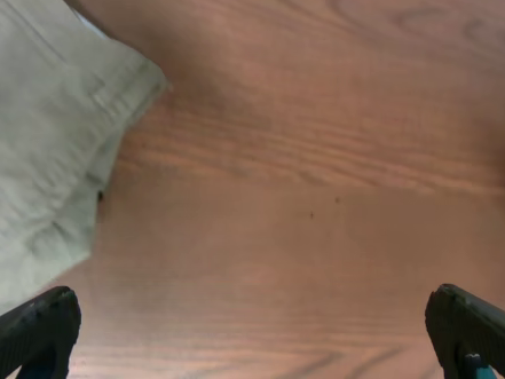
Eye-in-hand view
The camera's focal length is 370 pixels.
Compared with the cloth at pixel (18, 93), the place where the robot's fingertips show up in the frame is lower.
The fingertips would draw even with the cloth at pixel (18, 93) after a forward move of 15.6 centimetres.
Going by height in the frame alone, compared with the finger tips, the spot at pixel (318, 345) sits lower.
